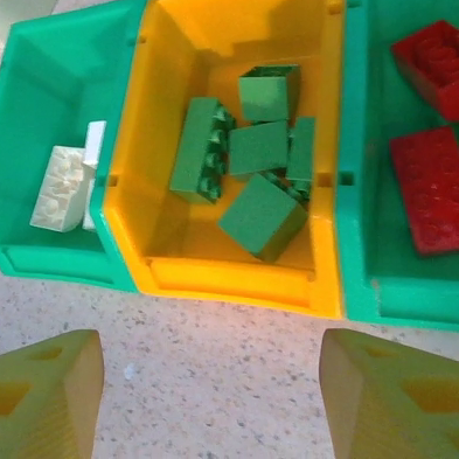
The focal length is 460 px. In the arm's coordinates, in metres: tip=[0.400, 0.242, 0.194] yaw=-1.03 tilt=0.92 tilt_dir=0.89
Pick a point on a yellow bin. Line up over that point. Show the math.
Yellow bin: pixel (206, 32)
Spot straight below the gripper: (350, 362)
Error right in the picture: about -0.059 m
Error up in the picture: about 0.202 m
Picture right, in the arm's axes = (cos(yaw), sin(yaw)) = (cos(-1.03), sin(-1.03)) = (0.515, -0.857)
Picture up, in the arm's axes = (-sin(yaw), cos(yaw)) = (0.857, 0.515)
Move = error right * picture right + error up * picture up = -0.059 * (0.515, -0.857) + 0.202 * (0.857, 0.515) = (0.143, 0.155) m
Goal = tip + move = (0.400, 0.242) + (0.143, 0.155) = (0.543, 0.397) m
Length of the move = sqrt(0.143^2 + 0.155^2) = 0.211 m
Lined up before moving (within 0.02 m)? 0.211 >= 0.02, so no
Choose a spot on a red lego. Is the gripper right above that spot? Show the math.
Red lego: pixel (454, 72)
Spot straight below the gripper: (350, 362)
Error right in the picture: about 0.073 m
Error up in the picture: about 0.128 m
Picture right, in the arm's axes = (cos(yaw), sin(yaw)) = (cos(-1.03), sin(-1.03)) = (0.515, -0.857)
Picture up, in the arm's axes = (-sin(yaw), cos(yaw)) = (0.857, 0.515)
Move = error right * picture right + error up * picture up = 0.073 * (0.515, -0.857) + 0.128 * (0.857, 0.515) = (0.147, 0.003) m
Goal = tip + move = (0.400, 0.242) + (0.147, 0.003) = (0.547, 0.245) m
Length of the move = sqrt(0.147^2 + 0.003^2) = 0.147 m
Lined up (within 0.02 m)? 0.147 >= 0.02, so no
